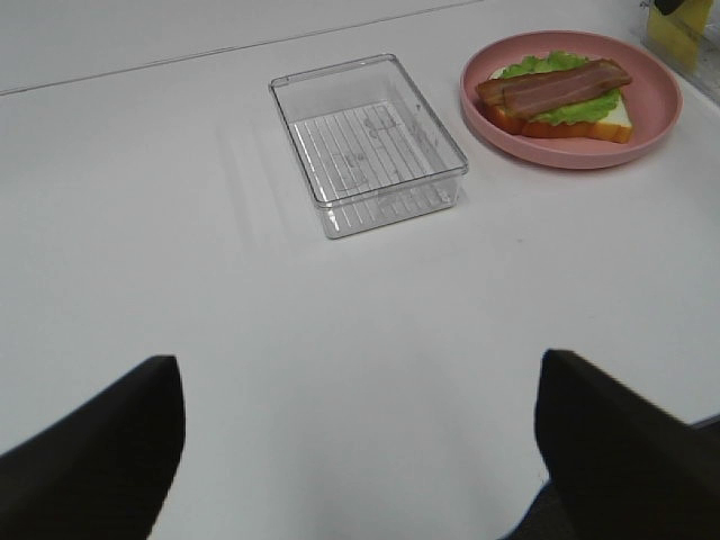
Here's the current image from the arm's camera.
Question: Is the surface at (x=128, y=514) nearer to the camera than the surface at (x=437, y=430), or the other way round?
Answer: The surface at (x=128, y=514).

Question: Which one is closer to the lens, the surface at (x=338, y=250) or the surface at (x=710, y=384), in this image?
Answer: The surface at (x=710, y=384).

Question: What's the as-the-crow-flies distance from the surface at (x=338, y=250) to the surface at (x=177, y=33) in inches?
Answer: Approx. 17 inches.

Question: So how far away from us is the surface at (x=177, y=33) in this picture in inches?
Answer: Approx. 28 inches.

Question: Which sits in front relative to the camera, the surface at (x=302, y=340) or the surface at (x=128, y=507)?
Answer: The surface at (x=128, y=507).

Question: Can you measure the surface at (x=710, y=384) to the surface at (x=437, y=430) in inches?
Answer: Approx. 7 inches.

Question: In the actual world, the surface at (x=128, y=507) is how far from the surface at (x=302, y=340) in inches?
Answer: Approx. 13 inches.

